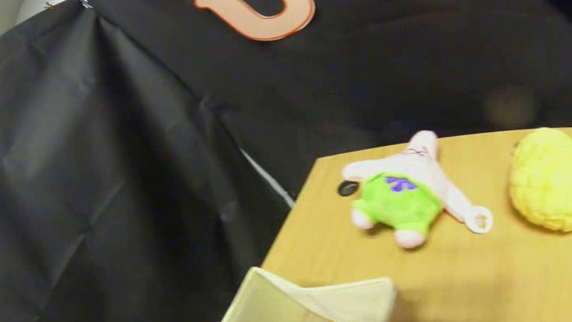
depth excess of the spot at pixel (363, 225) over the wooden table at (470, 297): 15.5cm.
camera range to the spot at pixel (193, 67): 96.0cm.
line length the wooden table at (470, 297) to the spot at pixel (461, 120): 52.4cm.
